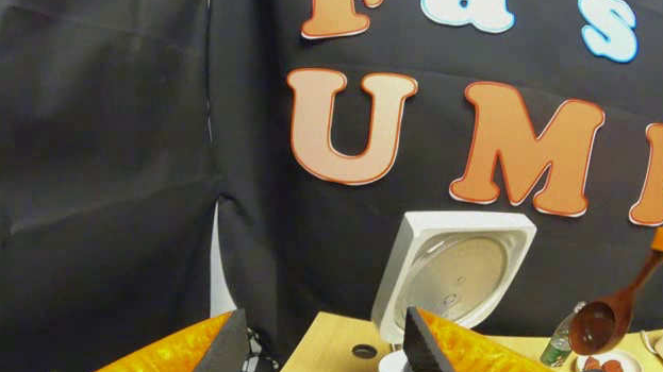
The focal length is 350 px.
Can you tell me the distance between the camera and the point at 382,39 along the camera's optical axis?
76.7 cm

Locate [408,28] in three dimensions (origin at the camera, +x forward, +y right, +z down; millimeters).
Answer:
(744, 193, -443)

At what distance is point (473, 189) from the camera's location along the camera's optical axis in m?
0.763

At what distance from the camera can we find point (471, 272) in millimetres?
473

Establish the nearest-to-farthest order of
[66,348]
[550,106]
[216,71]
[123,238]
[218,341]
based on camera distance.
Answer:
1. [218,341]
2. [66,348]
3. [123,238]
4. [550,106]
5. [216,71]

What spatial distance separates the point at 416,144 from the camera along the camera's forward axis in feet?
2.588

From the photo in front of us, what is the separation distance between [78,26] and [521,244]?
0.889 m

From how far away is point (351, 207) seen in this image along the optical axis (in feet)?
2.875

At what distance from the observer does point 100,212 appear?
55.0 centimetres

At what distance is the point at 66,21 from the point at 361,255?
3.030 ft

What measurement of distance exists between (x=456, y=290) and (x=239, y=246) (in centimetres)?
70.6

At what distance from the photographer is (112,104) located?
0.565 m

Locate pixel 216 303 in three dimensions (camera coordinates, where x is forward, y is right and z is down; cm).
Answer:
(102.9, -38.0, 45.0)

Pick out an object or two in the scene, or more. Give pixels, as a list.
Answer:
- dark wooden spoon [605,317]

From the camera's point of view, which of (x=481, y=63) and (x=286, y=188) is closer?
(x=481, y=63)

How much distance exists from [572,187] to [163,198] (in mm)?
994

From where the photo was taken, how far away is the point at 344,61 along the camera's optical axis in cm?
80.5

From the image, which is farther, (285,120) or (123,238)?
(285,120)
